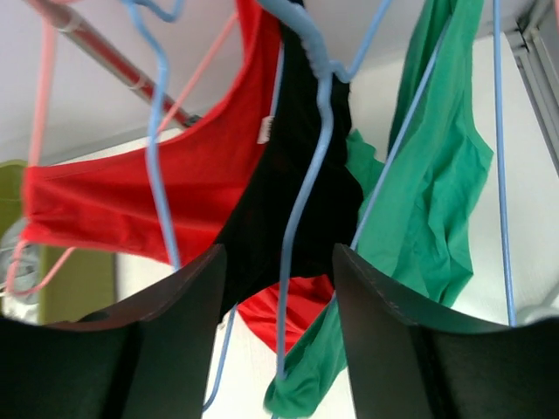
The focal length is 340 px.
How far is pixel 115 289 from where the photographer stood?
604 mm

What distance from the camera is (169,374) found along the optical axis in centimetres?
8.1

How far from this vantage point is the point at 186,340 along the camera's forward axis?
0.311ft

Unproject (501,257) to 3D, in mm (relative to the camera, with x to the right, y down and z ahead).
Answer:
(297, 58, 454)

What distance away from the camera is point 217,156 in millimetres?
359

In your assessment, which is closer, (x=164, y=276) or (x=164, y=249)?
(x=164, y=249)

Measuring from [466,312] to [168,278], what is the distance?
462 mm

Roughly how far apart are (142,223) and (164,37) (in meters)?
0.30

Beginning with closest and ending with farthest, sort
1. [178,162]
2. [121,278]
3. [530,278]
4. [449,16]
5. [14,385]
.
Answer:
1. [14,385]
2. [449,16]
3. [178,162]
4. [530,278]
5. [121,278]

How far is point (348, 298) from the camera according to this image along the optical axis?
0.400ft

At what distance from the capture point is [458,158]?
0.37m

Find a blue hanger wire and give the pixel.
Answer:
(301, 201)

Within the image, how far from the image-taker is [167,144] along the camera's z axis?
0.983ft

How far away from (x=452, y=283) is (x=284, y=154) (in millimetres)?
313

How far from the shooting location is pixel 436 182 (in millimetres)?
407

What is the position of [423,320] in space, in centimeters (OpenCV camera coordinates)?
(3.0, 2.3, 7.2)

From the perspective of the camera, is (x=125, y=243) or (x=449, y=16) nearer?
(x=449, y=16)

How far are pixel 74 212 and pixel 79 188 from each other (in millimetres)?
24
